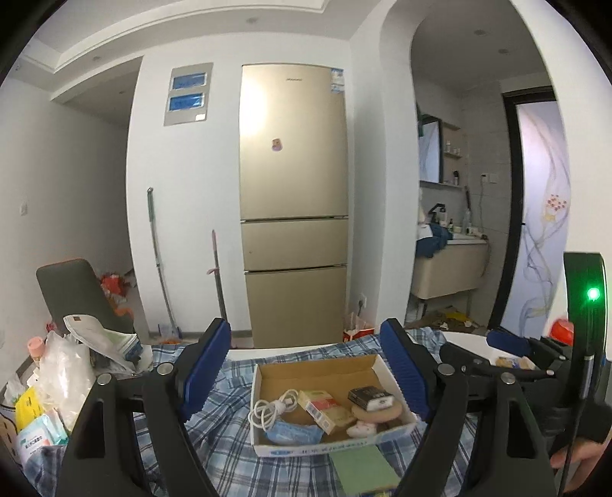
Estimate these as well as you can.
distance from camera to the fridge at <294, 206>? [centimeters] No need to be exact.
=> 108
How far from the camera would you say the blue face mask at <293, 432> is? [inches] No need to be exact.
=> 10
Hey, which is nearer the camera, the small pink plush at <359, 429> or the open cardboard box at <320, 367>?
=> small pink plush
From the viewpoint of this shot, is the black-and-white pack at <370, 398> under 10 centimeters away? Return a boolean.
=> false
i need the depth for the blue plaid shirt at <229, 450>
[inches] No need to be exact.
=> 10
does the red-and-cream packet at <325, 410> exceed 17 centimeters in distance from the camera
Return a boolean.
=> true
